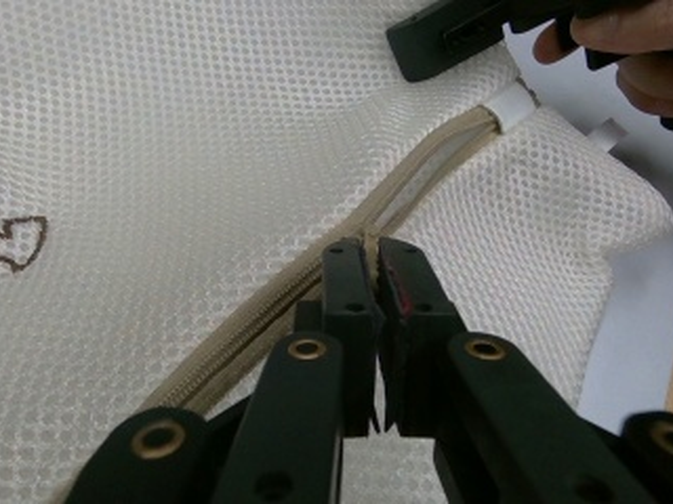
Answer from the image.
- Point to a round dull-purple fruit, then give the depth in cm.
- no round dull-purple fruit in view
- Tell me the distance from the camera to pixel [606, 152]. Answer in cm.
- 17.8 cm
- As seen in the photo, which lies farther from the camera: the zipper seen at [247, 316] or pixel [627, 53]?
- pixel [627, 53]
- What distance separates pixel [482, 129] from the camera? Answer in cm.
- 17.2 cm
